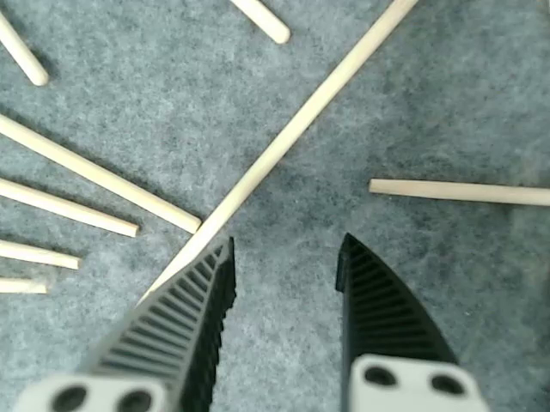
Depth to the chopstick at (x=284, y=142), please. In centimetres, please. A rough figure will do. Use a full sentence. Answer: Looking through the camera, the chopstick at (x=284, y=142) is about 13 cm away.
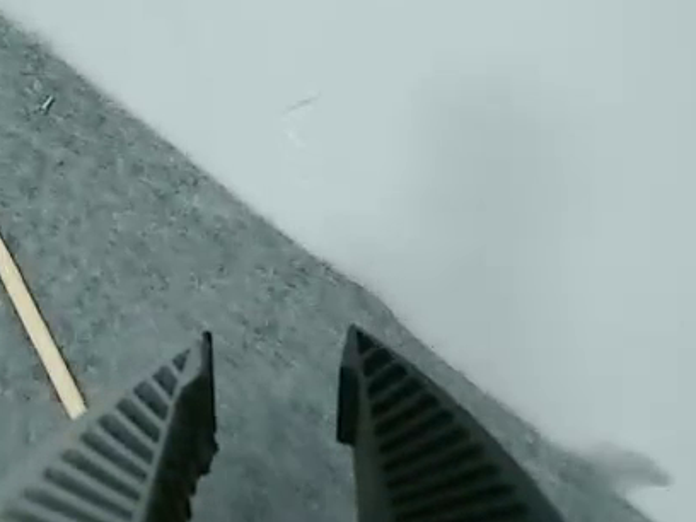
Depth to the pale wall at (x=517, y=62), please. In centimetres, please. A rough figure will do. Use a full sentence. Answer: Looking through the camera, the pale wall at (x=517, y=62) is about 27 cm away.
